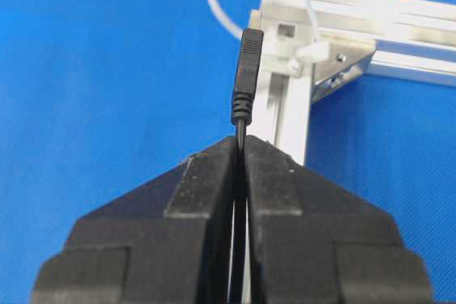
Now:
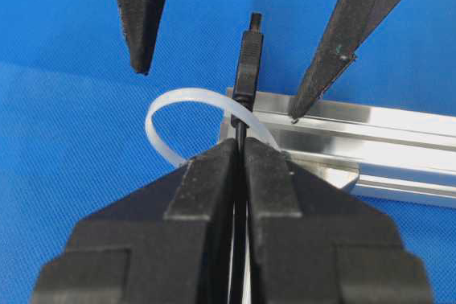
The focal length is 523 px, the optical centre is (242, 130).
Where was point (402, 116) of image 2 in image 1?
[416, 3]
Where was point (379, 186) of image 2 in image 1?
[393, 64]
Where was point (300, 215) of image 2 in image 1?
on the gripper
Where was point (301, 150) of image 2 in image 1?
[329, 27]
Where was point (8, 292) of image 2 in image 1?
[83, 136]
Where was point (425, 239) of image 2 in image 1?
[431, 111]
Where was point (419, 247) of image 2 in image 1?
[425, 117]
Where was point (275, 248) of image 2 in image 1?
on the gripper
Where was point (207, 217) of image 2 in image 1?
on the gripper
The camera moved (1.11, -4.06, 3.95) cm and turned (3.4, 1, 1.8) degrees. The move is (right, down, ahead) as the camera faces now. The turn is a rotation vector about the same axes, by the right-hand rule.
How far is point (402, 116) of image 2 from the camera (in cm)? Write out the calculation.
In image 1: (416, 3)
Lens distortion: small
With the camera's turn undone = (416, 3) rotated by (-3.4, -1, -1.8) degrees = (400, 31)
Shift in y = 31 - 116 = -85 px
Pixels from centre = 31 - 130 = -99 px
Depth = (focal length * move down - pixels from centre * move ahead) / shift = (523 * (-4.06) - (-99) * 3.95) / (-85) = (-2123.38 - (-391.05)) / (-85) = -1732.33 / (-85) = 20.4 cm
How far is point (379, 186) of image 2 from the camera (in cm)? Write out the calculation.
In image 1: (393, 64)
Lens distortion: small
With the camera's turn undone = (393, 64) rotated by (-3.4, -1, -1.8) degrees = (381, 91)
Shift in y = 91 - 186 = -95 px
Pixels from centre = 91 - 130 = -39 px
Depth = (focal length * move down - pixels from centre * move ahead) / shift = (523 * (-4.06) - (-39) * 3.95) / (-95) = (-2123.38 - (-154.05)) / (-95) = -1969.33 / (-95) = 20.7 cm
